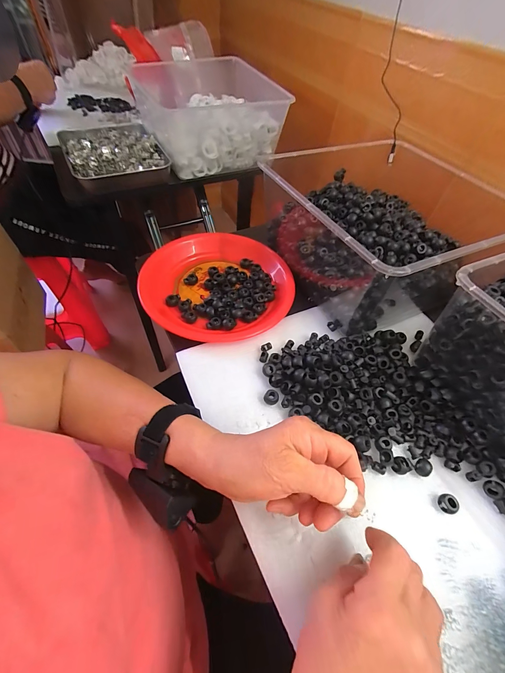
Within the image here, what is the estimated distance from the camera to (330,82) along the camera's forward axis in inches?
34.79

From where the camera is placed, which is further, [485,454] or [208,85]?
[208,85]

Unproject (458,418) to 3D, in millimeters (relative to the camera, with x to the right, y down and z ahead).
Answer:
(242, 97, 347)

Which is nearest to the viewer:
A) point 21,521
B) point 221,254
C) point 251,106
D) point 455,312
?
point 21,521

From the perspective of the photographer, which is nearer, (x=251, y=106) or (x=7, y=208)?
(x=251, y=106)

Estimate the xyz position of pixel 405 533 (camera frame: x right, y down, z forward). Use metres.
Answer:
(0.148, 0.190, 0.285)

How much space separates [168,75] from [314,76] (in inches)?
17.08

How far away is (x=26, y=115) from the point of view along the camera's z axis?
66.2cm

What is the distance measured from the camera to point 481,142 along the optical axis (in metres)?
0.628

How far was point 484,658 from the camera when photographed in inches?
9.10

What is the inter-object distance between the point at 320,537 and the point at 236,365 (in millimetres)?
205

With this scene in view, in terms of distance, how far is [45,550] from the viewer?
210 mm

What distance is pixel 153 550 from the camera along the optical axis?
1.026 feet

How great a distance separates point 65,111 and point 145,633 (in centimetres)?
115.5

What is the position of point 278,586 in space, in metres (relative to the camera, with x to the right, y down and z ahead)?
(0.023, 0.216, 0.255)

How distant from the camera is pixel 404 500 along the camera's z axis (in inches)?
11.94

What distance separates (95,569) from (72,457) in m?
0.095

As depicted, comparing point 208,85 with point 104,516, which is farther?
point 208,85

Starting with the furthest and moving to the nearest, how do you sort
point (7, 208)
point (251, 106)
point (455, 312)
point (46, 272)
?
point (46, 272) → point (7, 208) → point (251, 106) → point (455, 312)

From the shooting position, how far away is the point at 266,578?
259 mm

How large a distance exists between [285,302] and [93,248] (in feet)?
2.640

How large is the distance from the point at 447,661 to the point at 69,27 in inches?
75.65

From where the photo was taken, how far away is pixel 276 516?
0.286 m
